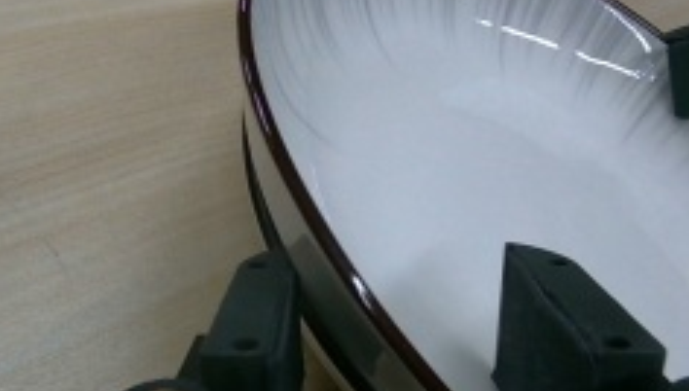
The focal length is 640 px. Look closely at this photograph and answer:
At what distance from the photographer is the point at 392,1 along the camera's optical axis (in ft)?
0.590

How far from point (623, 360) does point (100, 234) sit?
0.368ft

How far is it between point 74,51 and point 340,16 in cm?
6.9

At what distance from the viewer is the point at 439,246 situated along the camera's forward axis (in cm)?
15.4

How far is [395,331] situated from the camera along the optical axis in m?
0.075

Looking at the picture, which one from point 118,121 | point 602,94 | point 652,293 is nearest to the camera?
point 118,121

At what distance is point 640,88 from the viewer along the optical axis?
0.677 feet

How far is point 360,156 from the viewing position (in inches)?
6.16

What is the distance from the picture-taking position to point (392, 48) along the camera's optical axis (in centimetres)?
17.9

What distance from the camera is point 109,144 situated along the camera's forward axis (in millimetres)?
156

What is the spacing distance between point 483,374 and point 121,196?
9.1cm

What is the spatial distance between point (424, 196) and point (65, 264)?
86mm

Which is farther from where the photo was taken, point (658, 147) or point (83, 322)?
point (658, 147)

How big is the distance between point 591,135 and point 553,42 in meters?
0.032

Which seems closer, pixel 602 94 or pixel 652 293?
pixel 652 293

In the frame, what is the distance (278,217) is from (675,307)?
14.6cm

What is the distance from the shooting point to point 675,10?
1.165ft

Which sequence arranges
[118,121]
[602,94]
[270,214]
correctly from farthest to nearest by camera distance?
[602,94] → [118,121] → [270,214]

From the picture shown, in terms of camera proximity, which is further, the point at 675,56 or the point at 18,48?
the point at 675,56

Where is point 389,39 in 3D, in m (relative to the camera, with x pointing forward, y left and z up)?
(0.179, -0.013, 0.043)

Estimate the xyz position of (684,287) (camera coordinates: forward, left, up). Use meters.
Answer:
(0.190, -0.104, -0.028)

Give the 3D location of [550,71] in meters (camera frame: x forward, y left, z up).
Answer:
(0.205, -0.066, 0.039)

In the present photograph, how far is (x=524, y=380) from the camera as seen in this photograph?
90 mm
